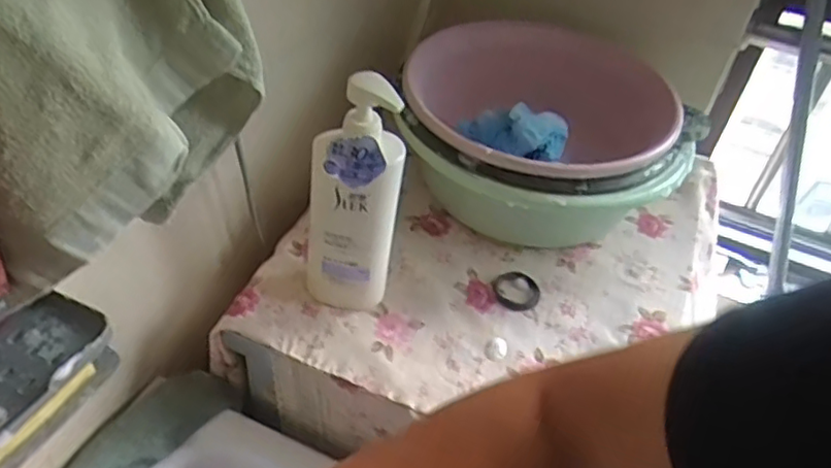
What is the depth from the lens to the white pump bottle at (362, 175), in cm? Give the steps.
Edges: (365, 70), (351, 309)
Actual size across the view ~ 23.5 cm
Apparent size = sqrt((365 - 351)**2 + (309 - 70)**2) = 239 px
Focal length ~ 650 px
Depth = focal length * actual size / apparent size = 650 * 23.5 / 239 = 63.9 cm
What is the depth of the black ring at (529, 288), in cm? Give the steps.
Edges: (492, 290), (540, 290)
Actual size across the view ~ 5.6 cm
Apparent size = 540 - 492 = 48 px
Depth = focal length * actual size / apparent size = 650 * 5.6 / 48 = 75.8 cm
